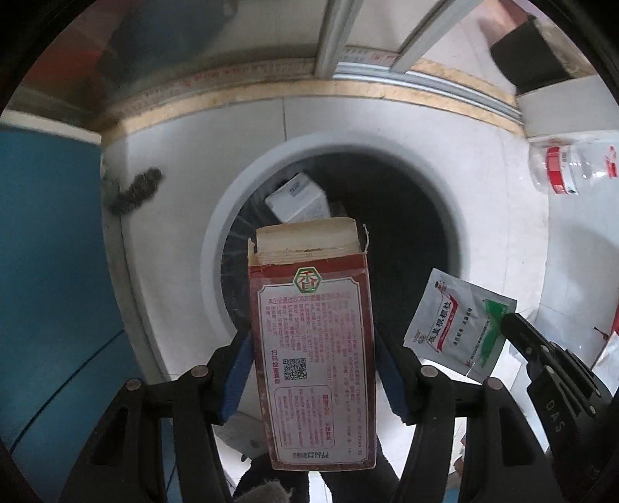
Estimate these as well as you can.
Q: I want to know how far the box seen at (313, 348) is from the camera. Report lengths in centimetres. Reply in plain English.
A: The photo places the box seen at (313, 348) at a depth of 10.6 cm.
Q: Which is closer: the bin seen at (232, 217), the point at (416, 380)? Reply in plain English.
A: From the camera's viewpoint, the closer of the bin seen at (232, 217) and the point at (416, 380) is the point at (416, 380).
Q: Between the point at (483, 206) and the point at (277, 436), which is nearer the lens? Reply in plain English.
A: Looking at the point at (277, 436) and the point at (483, 206), the camera sits closer to the point at (277, 436).
